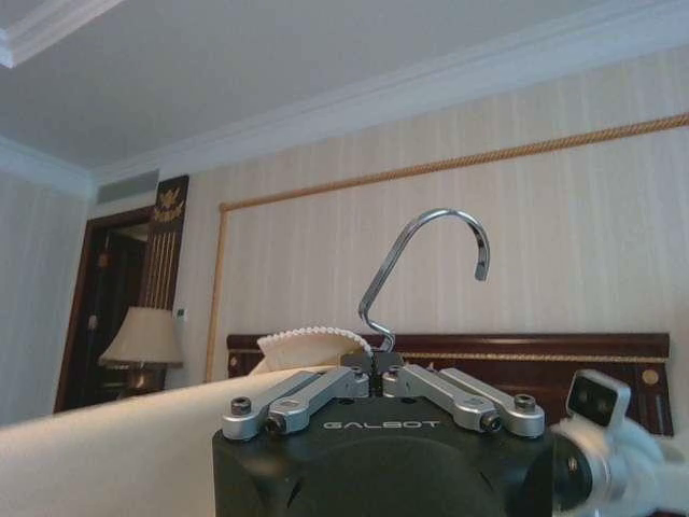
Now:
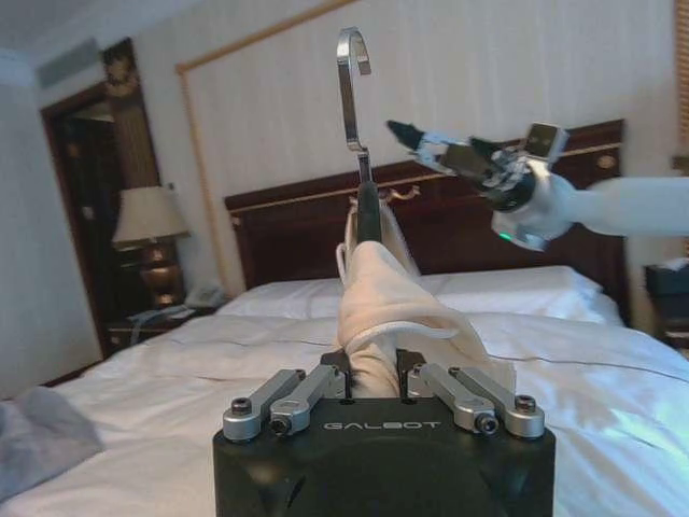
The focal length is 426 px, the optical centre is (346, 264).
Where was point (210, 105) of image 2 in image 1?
[241, 243]
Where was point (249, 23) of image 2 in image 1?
[296, 180]
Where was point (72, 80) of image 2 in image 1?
[126, 200]
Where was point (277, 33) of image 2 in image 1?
[319, 193]
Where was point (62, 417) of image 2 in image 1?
out of view
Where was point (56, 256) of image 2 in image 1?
[41, 360]
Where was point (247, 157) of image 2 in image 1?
[262, 299]
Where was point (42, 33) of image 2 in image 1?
[116, 161]
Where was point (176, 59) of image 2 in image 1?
[222, 199]
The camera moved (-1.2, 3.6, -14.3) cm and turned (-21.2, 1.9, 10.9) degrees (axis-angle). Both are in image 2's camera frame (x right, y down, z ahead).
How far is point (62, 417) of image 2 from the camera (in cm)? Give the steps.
In image 1: out of view, so can't triangulate
Depth: about 110.4 cm
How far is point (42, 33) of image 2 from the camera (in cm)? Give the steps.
In image 1: (116, 161)
Lens distortion: small
With the camera's turn undone = (116, 161) rotated by (21.2, -1.9, -10.9) degrees = (24, 25)
Disparity in x = 24 - 42 = -18 px
Pixels from centre = 24 - 346 = -322 px
Depth = (focal length * move right - pixels from centre * move ahead) / disparity = (426 * (-1.2) - (-322) * (-14.3)) / (-18) = (-511.2 - 4604.6) / (-18) = -5115.8 / (-18) = 284.2 cm
